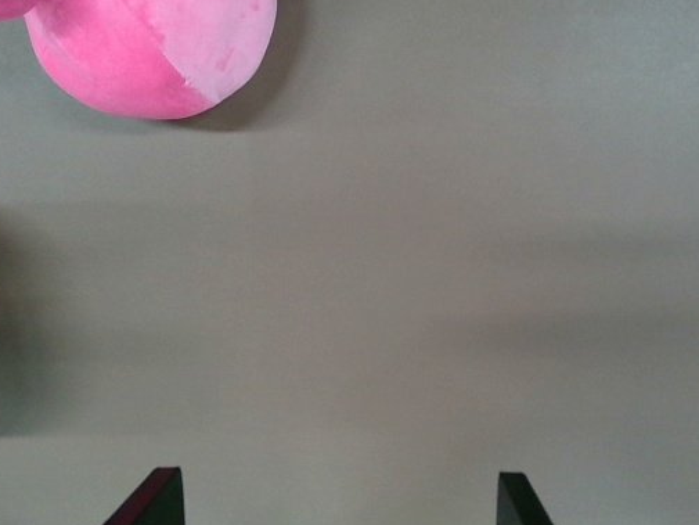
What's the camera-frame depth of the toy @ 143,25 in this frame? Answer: About 35 cm from the camera.
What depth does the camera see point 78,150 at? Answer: Approximately 52 cm.
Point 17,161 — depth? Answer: It's roughly 52 cm from the lens.
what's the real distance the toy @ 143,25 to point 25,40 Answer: approx 22 cm
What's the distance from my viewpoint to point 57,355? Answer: Depth: 57 cm.
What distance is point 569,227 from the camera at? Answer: 51 cm from the camera.
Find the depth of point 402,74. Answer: It's about 49 cm away.
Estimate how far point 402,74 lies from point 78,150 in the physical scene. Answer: 31 cm or so.
